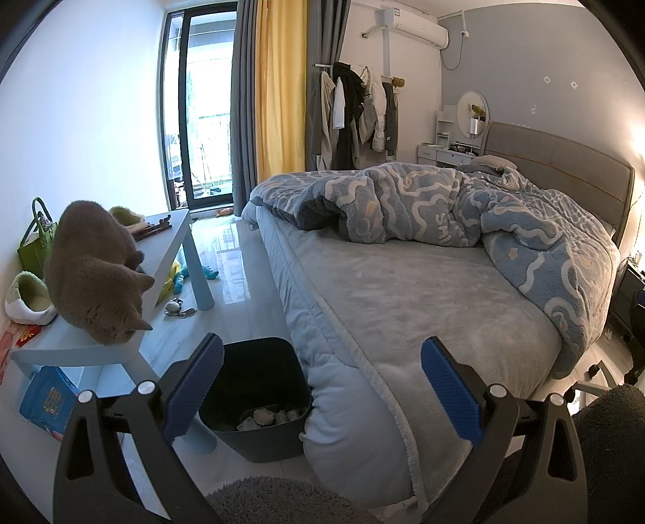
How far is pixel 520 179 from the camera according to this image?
130.8 centimetres

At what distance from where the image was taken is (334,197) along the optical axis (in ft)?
1.75

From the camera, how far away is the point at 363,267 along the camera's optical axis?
0.49 metres

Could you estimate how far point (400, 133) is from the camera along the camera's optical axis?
231.3 cm

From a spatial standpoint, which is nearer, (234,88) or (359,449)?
(359,449)

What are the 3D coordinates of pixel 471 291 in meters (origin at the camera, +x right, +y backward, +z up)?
(0.292, -0.416, -0.047)

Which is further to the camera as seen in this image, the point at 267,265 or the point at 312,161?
the point at 312,161

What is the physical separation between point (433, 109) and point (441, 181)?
2.42 metres

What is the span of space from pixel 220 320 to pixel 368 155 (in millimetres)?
2074

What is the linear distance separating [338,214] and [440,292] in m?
0.31

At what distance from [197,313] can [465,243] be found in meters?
1.09

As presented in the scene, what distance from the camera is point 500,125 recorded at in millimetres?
1552

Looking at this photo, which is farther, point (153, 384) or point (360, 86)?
point (360, 86)

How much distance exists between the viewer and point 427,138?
94.60 inches

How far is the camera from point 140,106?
120.9cm

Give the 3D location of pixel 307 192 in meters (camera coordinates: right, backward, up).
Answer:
(-0.030, -0.574, 0.179)

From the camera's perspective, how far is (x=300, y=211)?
60.5 cm

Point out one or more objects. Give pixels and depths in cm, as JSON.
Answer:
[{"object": "bed", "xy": [403, 290], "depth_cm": 41.3}, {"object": "bin", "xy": [258, 403], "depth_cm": 63.5}]
